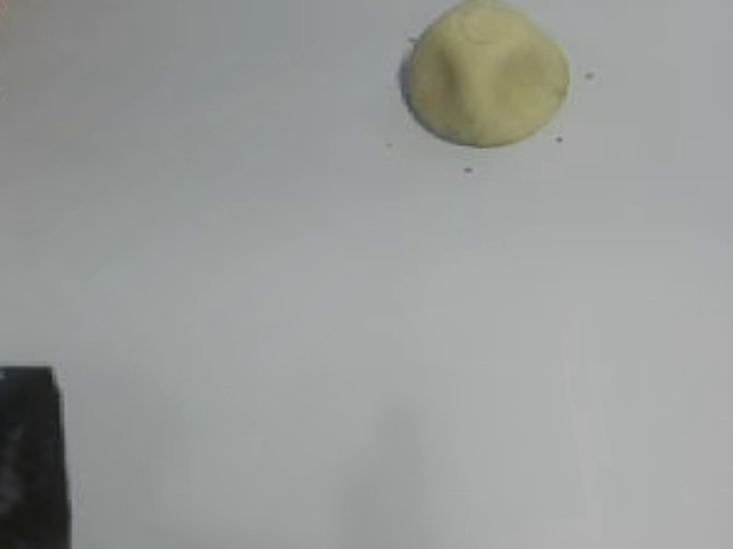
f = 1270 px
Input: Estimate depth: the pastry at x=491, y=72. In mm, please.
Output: 465
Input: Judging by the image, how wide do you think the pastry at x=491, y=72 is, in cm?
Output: 5.8
